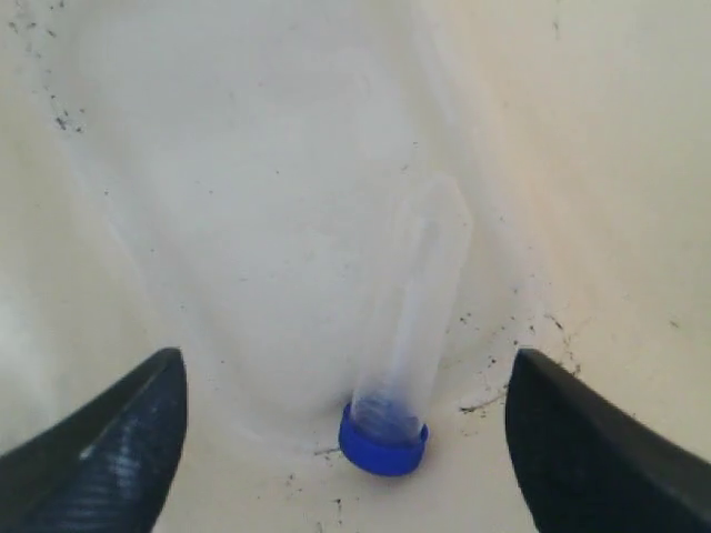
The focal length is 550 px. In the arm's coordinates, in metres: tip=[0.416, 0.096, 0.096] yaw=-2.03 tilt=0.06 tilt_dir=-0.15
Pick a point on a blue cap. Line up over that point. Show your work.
Blue cap: pixel (391, 461)
Spot straight below the gripper: (353, 257)
Error right in the image ≈ 0.016 m
Error up in the image ≈ -0.073 m
Image right, in the arm's axes = (cos(yaw), sin(yaw)) = (cos(-2.03), sin(-2.03)) = (-0.443, -0.896)
Image up, in the arm's axes = (-sin(yaw), cos(yaw)) = (0.896, -0.443)
Move = error right × image right + error up × image up = 0.016 × (-0.443, -0.896) + (-0.073) × (0.896, -0.443) = (-0.072, 0.018) m
Goal = tip + move = (0.416, 0.096) + (-0.072, 0.018) = (0.344, 0.114) m
Distance to move = √((-0.072)² + 0.018²) = 0.074 m
Lined up to begin with (within 0.02 m)? 0.074 ≥ 0.02, so no
